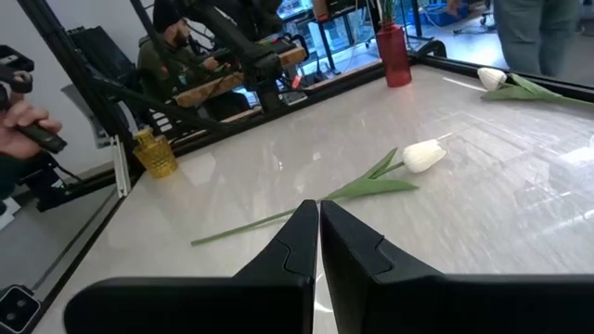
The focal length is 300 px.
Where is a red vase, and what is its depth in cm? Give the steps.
Location: (391, 35)
Edges: (388, 24), (398, 85)
Size in the image = √((398 - 388)² + (85 - 24)²) = 62 px
True size ≈ 12.4 cm
Distance from the camera = focal length × true size / size in the image = 300 × 12.4 / 62 = 60.0 cm
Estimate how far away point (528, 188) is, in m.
0.282
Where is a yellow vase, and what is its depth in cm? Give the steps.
Location: (153, 153)
Edges: (139, 131), (171, 174)
Size in the image = √((171 - 139)² + (174 - 131)²) = 54 px
True size ≈ 10.9 cm
Distance from the camera = focal length × true size / size in the image = 300 × 10.9 / 54 = 60.6 cm
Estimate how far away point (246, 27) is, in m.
0.628
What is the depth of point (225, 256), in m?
0.350
